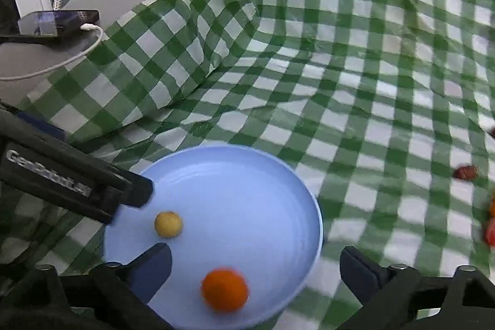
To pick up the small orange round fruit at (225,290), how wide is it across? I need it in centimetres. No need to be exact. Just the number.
4

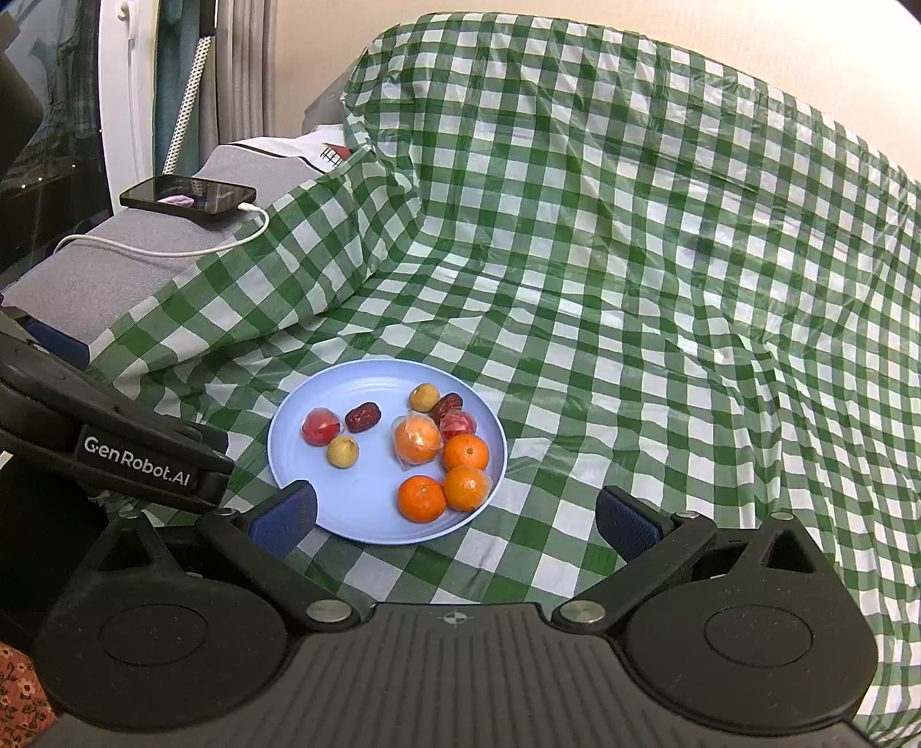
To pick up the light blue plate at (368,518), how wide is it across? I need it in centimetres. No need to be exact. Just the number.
20

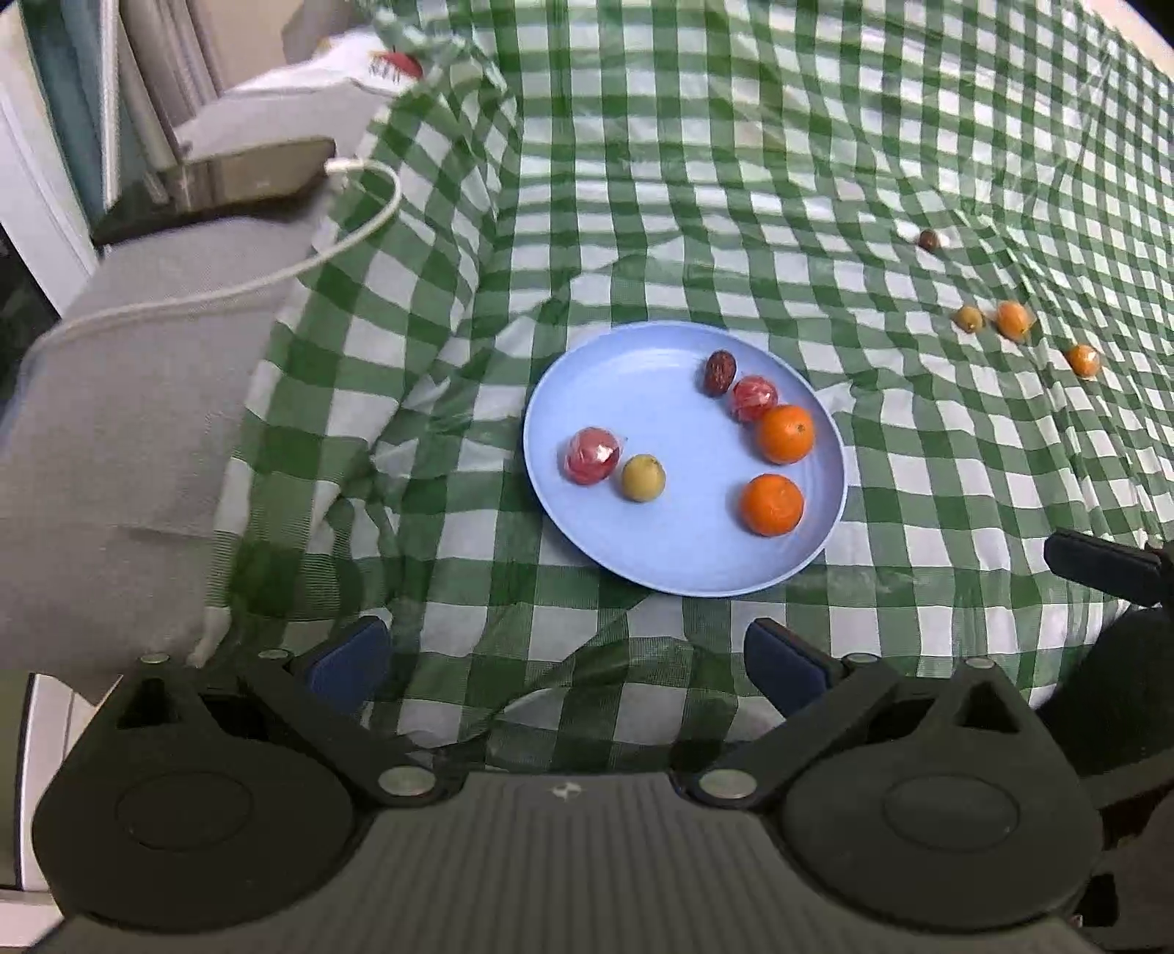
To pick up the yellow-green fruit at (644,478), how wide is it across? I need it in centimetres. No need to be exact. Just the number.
3

